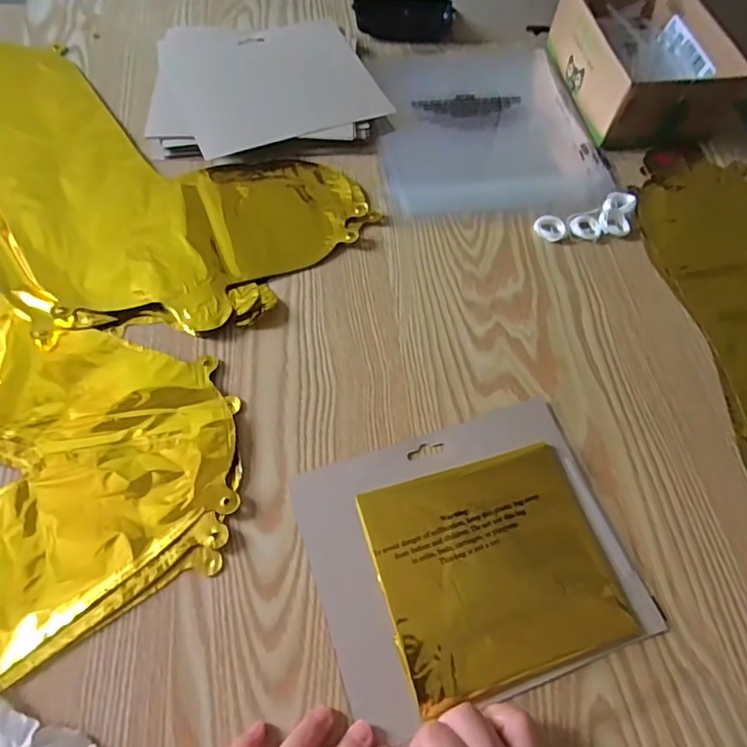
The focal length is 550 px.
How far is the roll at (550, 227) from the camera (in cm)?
48.5
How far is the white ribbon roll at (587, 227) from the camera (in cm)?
48.8
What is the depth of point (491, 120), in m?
0.561
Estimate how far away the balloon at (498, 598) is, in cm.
34.6
